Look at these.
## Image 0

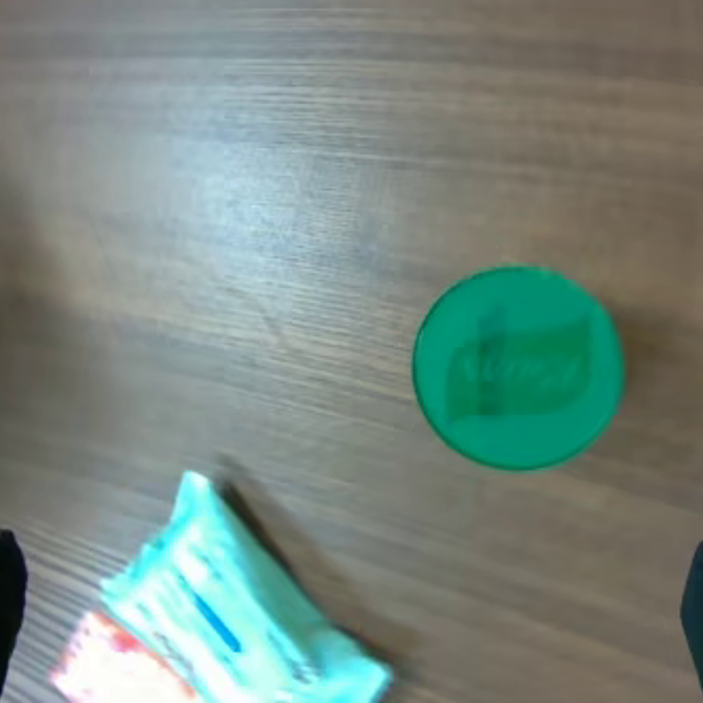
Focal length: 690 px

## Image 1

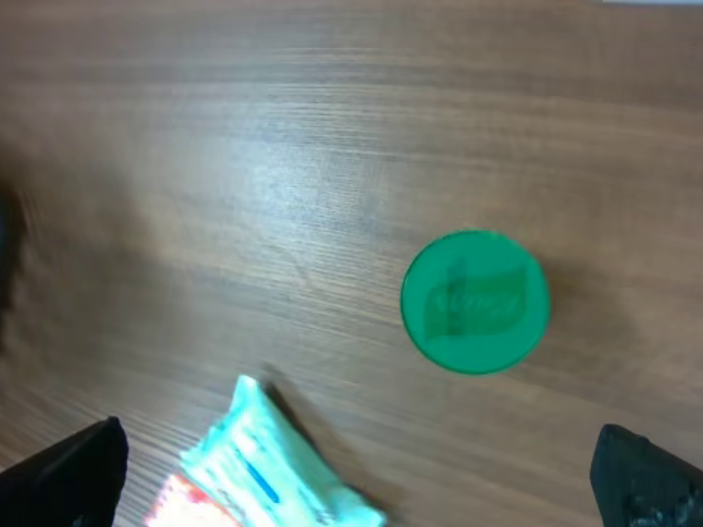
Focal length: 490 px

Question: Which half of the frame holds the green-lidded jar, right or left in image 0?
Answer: right

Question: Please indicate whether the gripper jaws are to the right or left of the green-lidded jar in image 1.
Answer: left

